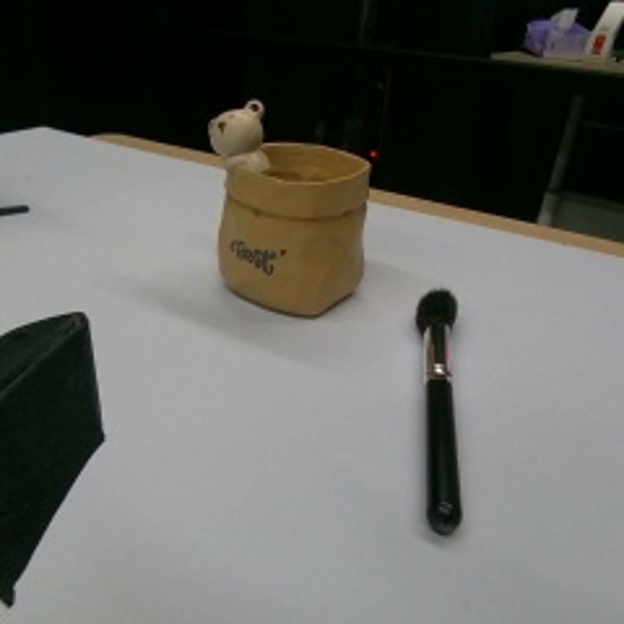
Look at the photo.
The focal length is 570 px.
Does reaching the makeup brush near (435, 313) with the camera take a longer move than reaching the dark handle near (443, 487)?
Yes.
Suppose a sheet of paper hides the photo's right half. Would most of the makeup brush near (435, 313) be hidden?
Yes.
